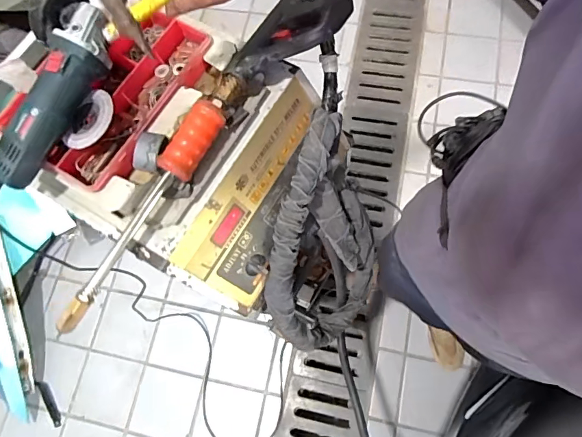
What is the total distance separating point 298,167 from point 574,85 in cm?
49.9

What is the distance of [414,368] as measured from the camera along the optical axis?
4.405 ft

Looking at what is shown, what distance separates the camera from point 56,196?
64.4cm

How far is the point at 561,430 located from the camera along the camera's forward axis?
0.614 metres

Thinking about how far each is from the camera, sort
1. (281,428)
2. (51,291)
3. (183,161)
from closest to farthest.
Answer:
(183,161) < (281,428) < (51,291)

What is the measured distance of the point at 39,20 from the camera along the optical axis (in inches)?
22.46

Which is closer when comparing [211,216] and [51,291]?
[211,216]

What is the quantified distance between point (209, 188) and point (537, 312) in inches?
17.27

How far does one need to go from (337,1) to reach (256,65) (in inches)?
5.55

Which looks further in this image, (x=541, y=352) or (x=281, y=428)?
(x=281, y=428)

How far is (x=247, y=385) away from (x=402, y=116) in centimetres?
110.7

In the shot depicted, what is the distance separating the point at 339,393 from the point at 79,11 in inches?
48.70

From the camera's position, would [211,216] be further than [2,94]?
No

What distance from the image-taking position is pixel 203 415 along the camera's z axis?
1387 mm

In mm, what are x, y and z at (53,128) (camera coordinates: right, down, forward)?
(-319, -121, 568)

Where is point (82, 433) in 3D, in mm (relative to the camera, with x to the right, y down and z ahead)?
(-665, 683, 1381)

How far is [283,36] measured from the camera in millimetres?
598

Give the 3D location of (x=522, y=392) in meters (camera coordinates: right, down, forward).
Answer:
(0.410, 0.307, 0.751)

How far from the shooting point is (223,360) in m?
1.404

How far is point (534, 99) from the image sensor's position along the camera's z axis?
0.271 metres

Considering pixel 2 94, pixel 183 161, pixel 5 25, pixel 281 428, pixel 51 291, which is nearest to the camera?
pixel 183 161

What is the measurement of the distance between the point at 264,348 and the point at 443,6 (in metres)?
1.510

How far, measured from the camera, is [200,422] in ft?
4.534
